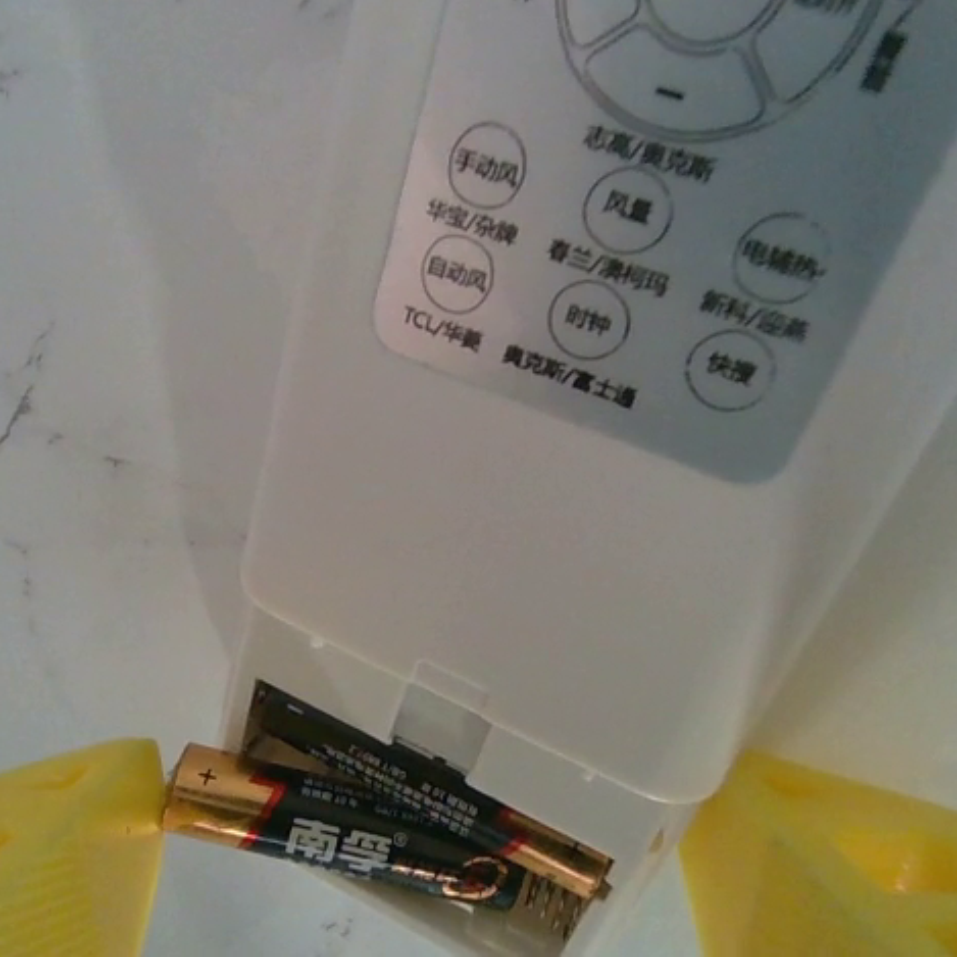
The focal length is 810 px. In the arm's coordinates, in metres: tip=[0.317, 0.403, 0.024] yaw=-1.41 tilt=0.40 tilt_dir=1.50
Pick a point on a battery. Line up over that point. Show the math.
Battery: at (380, 841)
Going straight down, the gripper lands at: (422, 784)
Gap right in the image: about -0.003 m
Gap up in the image: about -0.006 m
Image right, in the arm's axes = (cos(yaw), sin(yaw)) = (cos(-1.41), sin(-1.41)) = (0.160, -0.987)
Image up, in the arm's axes = (-sin(yaw), cos(yaw)) = (0.987, 0.160)
Move = gap right * image right + gap up * image up = -0.003 * (0.160, -0.987) + (-0.006) * (0.987, 0.160) = (-0.006, 0.002) m
Target = tip + move = (0.317, 0.403) + (-0.006, 0.002) = (0.311, 0.405) m
Length of the move = sqrt((-0.006)^2 + 0.002^2) = 0.006 m
Lined up before the move (within 0.02 m)? 0.006 < 0.02, so yes
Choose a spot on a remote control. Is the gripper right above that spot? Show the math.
Remote control: at (541, 531)
Going straight down, the gripper lands at: (422, 784)
Gap right in the image: about 0.014 m
Gap up in the image: about 0.036 m
Image right, in the arm's axes = (cos(yaw), sin(yaw)) = (cos(-1.41), sin(-1.41)) = (0.160, -0.987)
Image up, in the arm's axes = (-sin(yaw), cos(yaw)) = (0.987, 0.160)
Move = gap right * image right + gap up * image up = 0.014 * (0.160, -0.987) + 0.036 * (0.987, 0.160) = (0.038, -0.008) m
Target = tip + move = (0.317, 0.403) + (0.038, -0.008) = (0.355, 0.395) m
Length of the move = sqrt(0.038^2 + (-0.008)^2) = 0.039 m
Lined up (within 0.02 m)? 0.039 >= 0.02, so no
